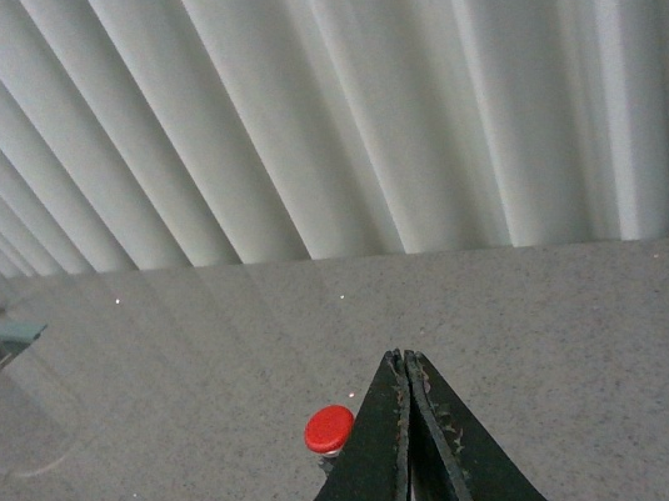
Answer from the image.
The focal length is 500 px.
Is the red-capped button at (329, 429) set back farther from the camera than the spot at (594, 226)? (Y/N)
N.
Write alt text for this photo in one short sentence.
A dark gripper above a speckled grey surface, with a pale ridged backdrop behind it.
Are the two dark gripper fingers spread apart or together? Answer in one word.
Together
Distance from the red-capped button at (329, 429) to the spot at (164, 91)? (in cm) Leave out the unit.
49.4
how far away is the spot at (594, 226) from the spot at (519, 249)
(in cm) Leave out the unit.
9.4
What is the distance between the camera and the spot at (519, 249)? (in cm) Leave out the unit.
54.8
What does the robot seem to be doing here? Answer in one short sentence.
It seems to be reaching toward a small object with a round red top.
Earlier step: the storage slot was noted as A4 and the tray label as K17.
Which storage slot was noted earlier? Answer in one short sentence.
The storage slot noted was A4.
